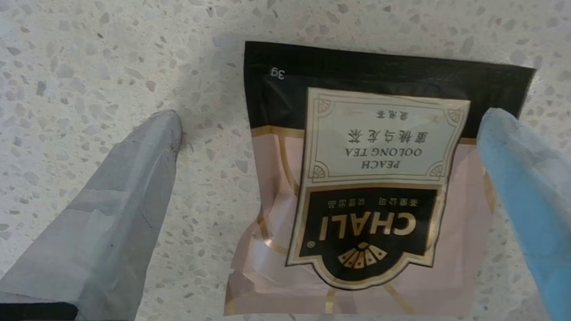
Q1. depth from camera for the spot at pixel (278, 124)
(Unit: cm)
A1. Close to 10.7cm.

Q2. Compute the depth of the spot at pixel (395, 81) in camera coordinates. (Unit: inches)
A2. Roughly 4.0in from the viewpoint.

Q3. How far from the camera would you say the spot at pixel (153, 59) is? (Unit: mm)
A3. 102mm, roughly.

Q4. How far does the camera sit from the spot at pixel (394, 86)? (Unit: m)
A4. About 0.103m.

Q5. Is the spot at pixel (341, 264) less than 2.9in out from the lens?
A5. no

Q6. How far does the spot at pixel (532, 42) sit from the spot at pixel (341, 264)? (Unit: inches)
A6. Roughly 3.0in in a straight line.

